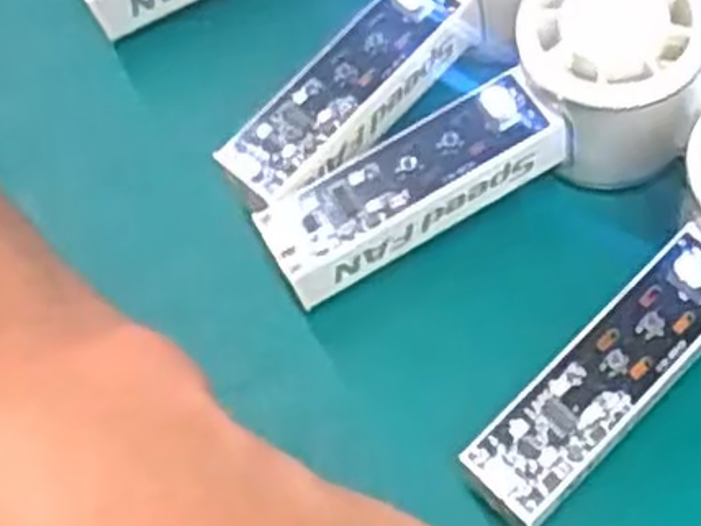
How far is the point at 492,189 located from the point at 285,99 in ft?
0.234

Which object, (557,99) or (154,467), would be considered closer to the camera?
(154,467)

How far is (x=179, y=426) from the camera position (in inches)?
6.46

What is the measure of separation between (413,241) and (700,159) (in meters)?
0.090

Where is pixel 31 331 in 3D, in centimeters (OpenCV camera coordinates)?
(-5.3, 1.1, 18.0)

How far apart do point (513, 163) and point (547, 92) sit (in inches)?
0.98

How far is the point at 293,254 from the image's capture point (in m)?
0.320

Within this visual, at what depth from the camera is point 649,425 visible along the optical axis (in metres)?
0.307

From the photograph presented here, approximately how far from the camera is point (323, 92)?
0.339 m

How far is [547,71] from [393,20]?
2.34 inches

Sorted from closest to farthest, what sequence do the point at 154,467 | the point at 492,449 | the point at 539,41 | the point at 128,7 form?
the point at 154,467
the point at 492,449
the point at 539,41
the point at 128,7

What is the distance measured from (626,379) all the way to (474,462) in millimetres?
47

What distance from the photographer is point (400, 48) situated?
0.340 meters

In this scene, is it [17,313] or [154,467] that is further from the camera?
[17,313]

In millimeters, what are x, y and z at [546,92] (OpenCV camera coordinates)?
(59, -51, 317)

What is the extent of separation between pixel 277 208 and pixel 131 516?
0.179 metres

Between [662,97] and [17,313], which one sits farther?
[662,97]

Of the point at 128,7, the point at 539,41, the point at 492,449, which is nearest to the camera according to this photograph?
the point at 492,449

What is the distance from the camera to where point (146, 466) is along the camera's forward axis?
15.8cm

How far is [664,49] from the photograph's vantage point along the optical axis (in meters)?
0.315

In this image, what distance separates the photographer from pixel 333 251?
0.319 meters

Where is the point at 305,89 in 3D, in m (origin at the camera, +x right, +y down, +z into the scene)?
(-0.014, -0.055, 0.341)

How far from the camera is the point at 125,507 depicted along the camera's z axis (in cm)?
15.4
